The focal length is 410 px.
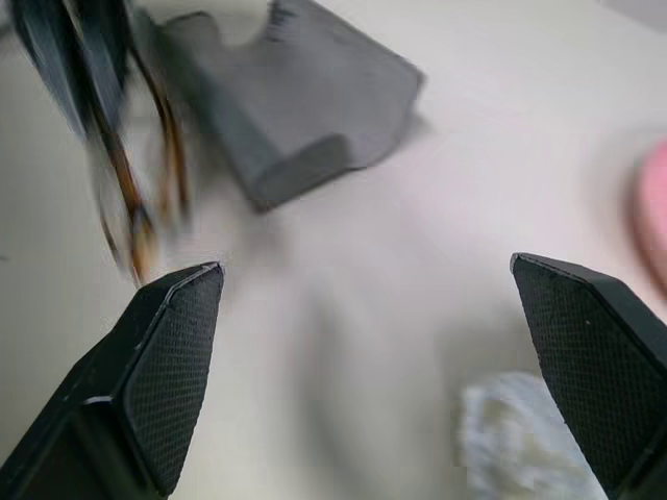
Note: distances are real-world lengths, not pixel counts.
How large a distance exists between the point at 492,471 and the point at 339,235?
113 mm

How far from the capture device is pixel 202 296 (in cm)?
8.6

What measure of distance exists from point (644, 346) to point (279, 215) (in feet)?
0.535

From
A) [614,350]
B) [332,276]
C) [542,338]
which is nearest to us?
[614,350]

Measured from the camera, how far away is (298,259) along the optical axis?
0.617 ft

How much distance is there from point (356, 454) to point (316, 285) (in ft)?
0.226

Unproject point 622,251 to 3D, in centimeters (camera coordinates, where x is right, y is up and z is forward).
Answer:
(14.7, -0.2, 20.6)

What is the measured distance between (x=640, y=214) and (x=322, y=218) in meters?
0.166

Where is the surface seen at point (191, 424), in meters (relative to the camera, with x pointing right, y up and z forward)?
(-0.026, -0.033, 0.077)

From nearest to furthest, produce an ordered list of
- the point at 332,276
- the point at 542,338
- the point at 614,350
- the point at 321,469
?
the point at 614,350 → the point at 542,338 → the point at 321,469 → the point at 332,276

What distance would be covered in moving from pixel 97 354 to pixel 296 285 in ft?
0.392

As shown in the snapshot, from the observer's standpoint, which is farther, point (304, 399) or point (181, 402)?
point (304, 399)

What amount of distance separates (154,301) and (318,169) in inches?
5.78

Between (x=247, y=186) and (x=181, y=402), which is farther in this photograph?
(x=247, y=186)

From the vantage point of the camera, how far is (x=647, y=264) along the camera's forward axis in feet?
0.663

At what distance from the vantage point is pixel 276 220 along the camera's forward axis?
20.1cm

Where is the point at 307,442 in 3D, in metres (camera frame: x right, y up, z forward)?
(-0.007, -0.067, 0.142)

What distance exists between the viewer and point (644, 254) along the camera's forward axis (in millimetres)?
206

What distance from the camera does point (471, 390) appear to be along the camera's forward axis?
0.155 m

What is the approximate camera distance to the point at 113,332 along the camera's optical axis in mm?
65

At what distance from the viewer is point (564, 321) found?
7.9 cm

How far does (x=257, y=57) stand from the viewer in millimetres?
283
